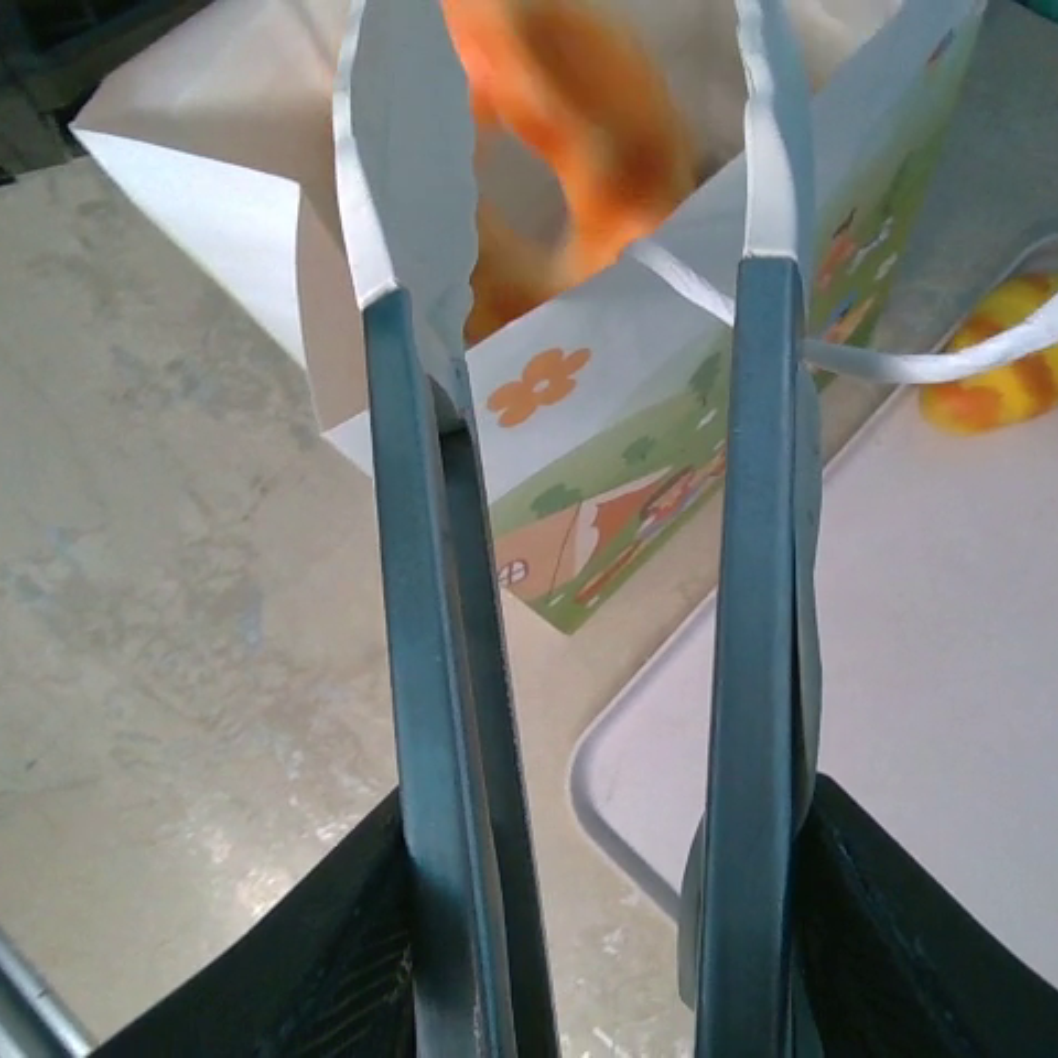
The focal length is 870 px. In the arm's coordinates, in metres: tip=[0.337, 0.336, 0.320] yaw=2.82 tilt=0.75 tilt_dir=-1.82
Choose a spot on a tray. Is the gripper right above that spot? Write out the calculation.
Tray: at (1039, 682)
Spot straight below the gripper: (667, 771)
Error right in the image ~ 0.167 m
Error up in the image ~ 0.037 m
Image right, in the arm's axes = (cos(yaw), sin(yaw)) = (cos(2.82), sin(2.82)) = (-0.949, 0.316)
Image up, in the arm's axes = (-sin(yaw), cos(yaw)) = (-0.316, -0.949)
Move = error right * image right + error up * image up = 0.167 * (-0.949, 0.316) + 0.037 * (-0.316, -0.949) = (-0.170, 0.018) m
Goal = tip + move = (0.337, 0.336) + (-0.170, 0.018) = (0.167, 0.354) m
Length of the move = sqrt((-0.170)**2 + 0.018**2) = 0.171 m
Lined up (within 0.02 m)? 0.171 >= 0.02, so no
